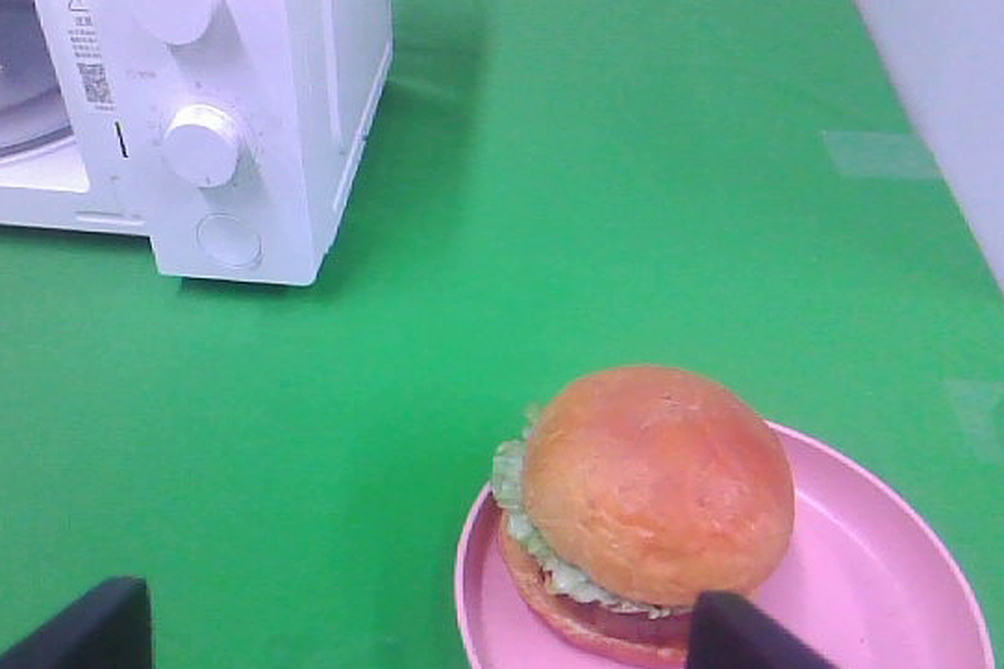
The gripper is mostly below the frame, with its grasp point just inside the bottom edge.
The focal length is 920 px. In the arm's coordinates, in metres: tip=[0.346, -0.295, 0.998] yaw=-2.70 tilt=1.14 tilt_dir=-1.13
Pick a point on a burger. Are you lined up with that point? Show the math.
Burger: at (651, 486)
Going straight down, the gripper lands: below the picture
Error right in the picture ~ 0.079 m
Error up in the picture ~ 0.136 m
Picture right, in the arm's axes = (cos(yaw), sin(yaw)) = (cos(-2.70), sin(-2.70)) = (-0.904, -0.427)
Picture up, in the arm's axes = (-sin(yaw), cos(yaw)) = (0.427, -0.904)
Move = error right * picture right + error up * picture up = 0.079 * (-0.904, -0.427) + 0.136 * (0.427, -0.904) = (-0.013, -0.157) m
Target = tip + move = (0.346, -0.295) + (-0.013, -0.157) = (0.333, -0.452) m
Distance to move = sqrt((-0.013)**2 + (-0.157)**2) = 0.158 m
Lined up (within 0.02 m)? 0.158 >= 0.02, so no
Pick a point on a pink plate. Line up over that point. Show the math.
Pink plate: at (882, 645)
Going straight down, the gripper lands: below the picture
Error right in the picture ~ 0.183 m
Error up in the picture ~ 0.126 m
Picture right, in the arm's axes = (cos(yaw), sin(yaw)) = (cos(-2.70), sin(-2.70)) = (-0.904, -0.427)
Picture up, in the arm's axes = (-sin(yaw), cos(yaw)) = (0.427, -0.904)
Move = error right * picture right + error up * picture up = 0.183 * (-0.904, -0.427) + 0.126 * (0.427, -0.904) = (-0.112, -0.192) m
Target = tip + move = (0.346, -0.295) + (-0.112, -0.192) = (0.234, -0.487) m
Distance to move = sqrt((-0.112)**2 + (-0.192)**2) = 0.222 m
Lined up already (within 0.02 m)? 0.222 >= 0.02, so no
